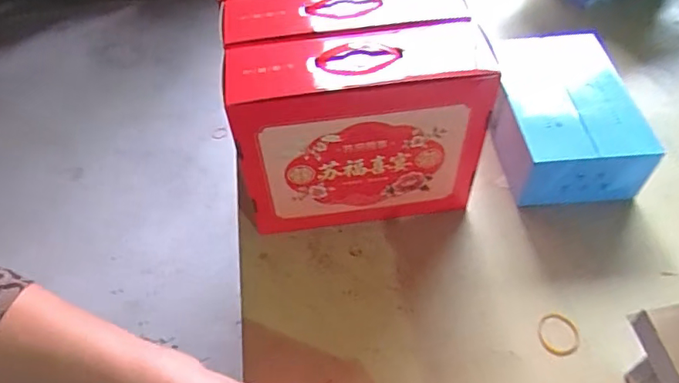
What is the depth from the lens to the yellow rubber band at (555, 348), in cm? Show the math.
Edges: (558, 313), (558, 356)
Real size parallel to the image plane ≈ 5.9 cm
Size in the image = 356 − 313 = 43 px
Focal length ≈ 510 px
Distance = focal length × real size ÷ size in the image = 510 × 5.9 ÷ 43 = 70.0 cm
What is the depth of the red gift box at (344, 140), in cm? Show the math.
Edges: (228, 123), (499, 90)
Real size parallel to the image plane ≈ 40.1 cm
Size in the image = √((499 − 228)² + (123 − 90)²) = 273 px
Distance = focal length × real size ÷ size in the image = 510 × 40.1 ÷ 273 = 74.9 cm
